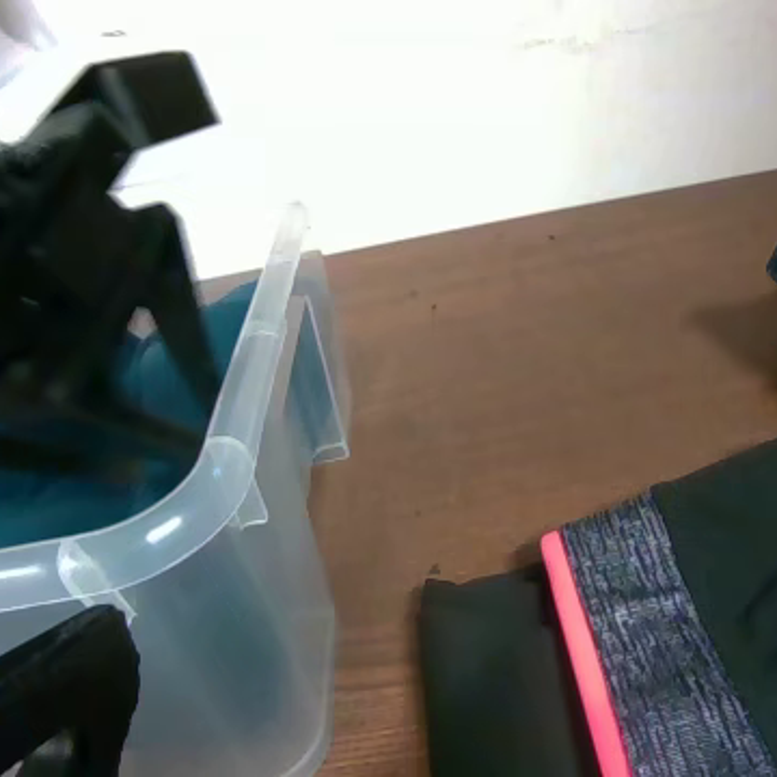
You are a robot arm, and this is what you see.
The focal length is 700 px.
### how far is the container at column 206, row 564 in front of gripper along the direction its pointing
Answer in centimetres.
6.5 cm

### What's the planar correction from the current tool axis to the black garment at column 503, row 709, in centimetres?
right: 1.2 cm, down: 12.4 cm

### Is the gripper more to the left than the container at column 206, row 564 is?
no

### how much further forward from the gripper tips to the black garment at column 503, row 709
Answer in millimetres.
95 mm

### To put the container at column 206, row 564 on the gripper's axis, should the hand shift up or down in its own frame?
down

